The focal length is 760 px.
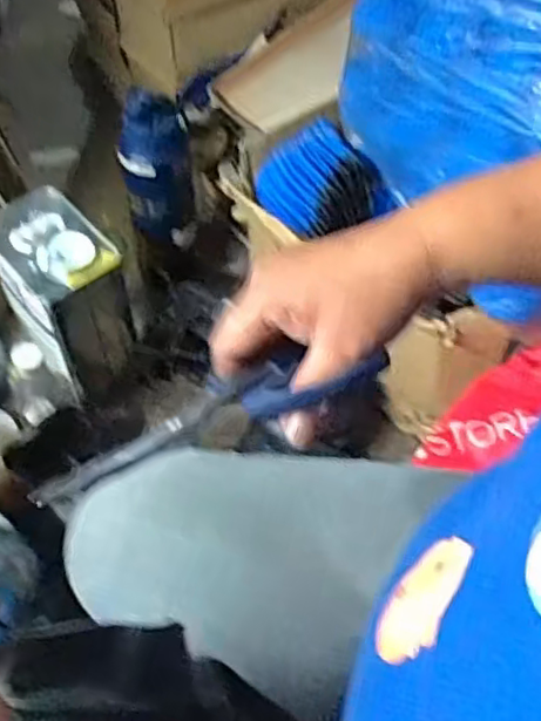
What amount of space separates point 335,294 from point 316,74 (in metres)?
0.845

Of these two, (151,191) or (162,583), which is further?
(151,191)

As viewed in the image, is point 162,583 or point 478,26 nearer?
point 162,583

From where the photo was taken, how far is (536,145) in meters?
0.685

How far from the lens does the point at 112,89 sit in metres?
1.241

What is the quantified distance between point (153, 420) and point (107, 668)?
69.7 centimetres

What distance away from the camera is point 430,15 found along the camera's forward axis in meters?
0.736

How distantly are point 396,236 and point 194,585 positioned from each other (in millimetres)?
228

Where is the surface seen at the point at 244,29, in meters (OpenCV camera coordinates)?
(-0.038, -0.485, 1.124)

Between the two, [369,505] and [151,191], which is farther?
[151,191]

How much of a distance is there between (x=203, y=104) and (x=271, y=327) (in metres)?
0.777

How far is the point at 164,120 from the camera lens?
0.916 m

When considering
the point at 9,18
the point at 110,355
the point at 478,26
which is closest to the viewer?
the point at 478,26

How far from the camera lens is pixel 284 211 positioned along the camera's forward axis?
867 mm

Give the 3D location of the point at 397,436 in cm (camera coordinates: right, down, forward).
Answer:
(16.0, 9.7, 96.3)

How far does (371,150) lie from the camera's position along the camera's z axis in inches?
34.44

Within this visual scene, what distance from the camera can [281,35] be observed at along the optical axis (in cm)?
113.0

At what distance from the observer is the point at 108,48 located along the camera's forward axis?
1.209 meters

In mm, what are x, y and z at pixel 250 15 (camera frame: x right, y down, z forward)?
(-29, -498, 1108)

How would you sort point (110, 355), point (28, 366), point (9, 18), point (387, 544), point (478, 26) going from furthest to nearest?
point (9, 18)
point (110, 355)
point (28, 366)
point (478, 26)
point (387, 544)

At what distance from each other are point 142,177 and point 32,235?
16.2 cm

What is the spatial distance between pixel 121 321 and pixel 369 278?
0.640 metres

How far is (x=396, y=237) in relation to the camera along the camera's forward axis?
1.206 feet
